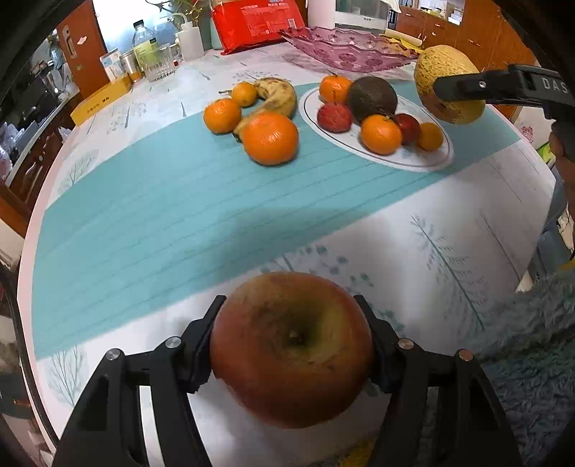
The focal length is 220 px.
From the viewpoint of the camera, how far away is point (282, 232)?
14.9 centimetres

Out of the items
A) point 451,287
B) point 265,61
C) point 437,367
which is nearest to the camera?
point 437,367

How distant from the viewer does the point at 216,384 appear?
0.343 ft

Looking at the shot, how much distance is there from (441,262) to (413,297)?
0.039 metres

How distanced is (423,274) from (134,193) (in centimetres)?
25.7

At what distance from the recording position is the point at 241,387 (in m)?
0.064

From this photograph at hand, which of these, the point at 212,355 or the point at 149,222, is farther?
the point at 149,222

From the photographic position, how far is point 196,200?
165 millimetres

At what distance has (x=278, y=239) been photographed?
147 mm

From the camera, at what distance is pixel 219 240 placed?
5.81 inches

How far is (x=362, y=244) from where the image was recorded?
143mm

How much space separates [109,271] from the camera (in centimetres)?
13.7

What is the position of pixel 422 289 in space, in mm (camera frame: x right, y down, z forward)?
(92, 31, 127)

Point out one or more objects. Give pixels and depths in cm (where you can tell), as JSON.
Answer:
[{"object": "avocado", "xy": [372, 97], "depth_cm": 16.7}, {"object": "red-yellow apple", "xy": [291, 348], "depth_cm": 7.0}, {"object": "fluffy blue-grey cloth", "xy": [539, 341]}, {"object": "plate", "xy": [413, 161], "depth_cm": 18.3}, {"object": "banana", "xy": [277, 97], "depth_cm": 18.7}]

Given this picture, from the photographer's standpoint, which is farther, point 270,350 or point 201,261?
point 201,261

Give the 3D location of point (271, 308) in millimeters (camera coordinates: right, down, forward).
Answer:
(-5, 24, 78)

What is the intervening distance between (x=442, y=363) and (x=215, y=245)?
0.481 feet

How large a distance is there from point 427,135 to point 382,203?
0.108m
